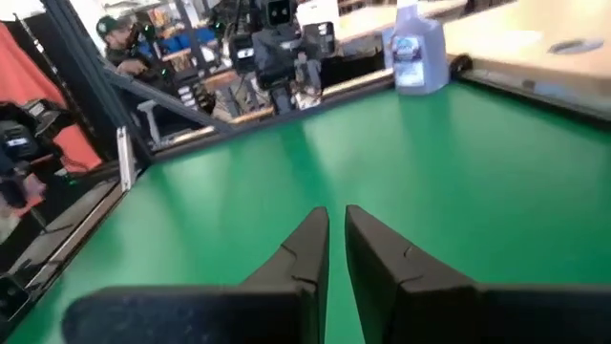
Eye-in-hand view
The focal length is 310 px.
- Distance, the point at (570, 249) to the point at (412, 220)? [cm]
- That's roughly 13.2 centimeters.
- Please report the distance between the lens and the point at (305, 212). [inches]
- Depth: 15.8 inches.
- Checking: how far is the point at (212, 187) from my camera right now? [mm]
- It's 553 millimeters away.
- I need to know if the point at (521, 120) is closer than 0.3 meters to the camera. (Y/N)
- N
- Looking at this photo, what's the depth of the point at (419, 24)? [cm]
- I'd say 59.8 centimeters.
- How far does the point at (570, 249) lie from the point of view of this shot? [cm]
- Around 25.1 centimeters.
